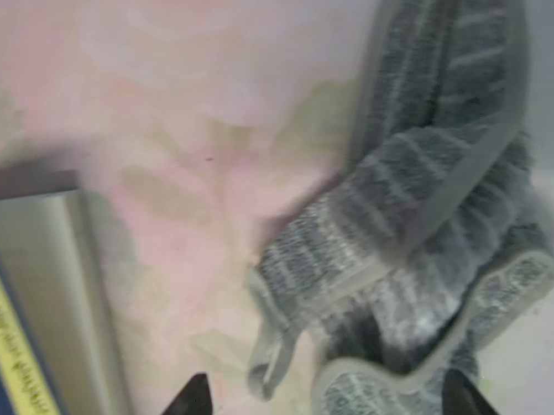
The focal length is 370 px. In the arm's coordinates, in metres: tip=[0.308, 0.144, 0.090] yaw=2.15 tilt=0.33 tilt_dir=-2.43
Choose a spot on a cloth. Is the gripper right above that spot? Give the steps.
Cloth: pixel (430, 176)
Spot straight below the gripper: (320, 281)
Error right in the image ≈ 0.034 m
Error up in the image ≈ 0.046 m
Image right, in the arm's axes = (cos(yaw), sin(yaw)) = (cos(2.15), sin(2.15)) = (-0.547, 0.837)
Image up, in the arm's axes = (-sin(yaw), cos(yaw)) = (-0.837, -0.547)
Move = error right · image right + error up · image up = 0.034 · (-0.547, 0.837) + 0.046 · (-0.837, -0.547) = (-0.057, 0.003) m
New position = tip + move = (0.308, 0.144) + (-0.057, 0.003) = (0.251, 0.147) m
Distance to move = √((-0.057)² + 0.003²) = 0.057 m
Lined up (within 0.02 m)? 0.057 ≥ 0.02, so no
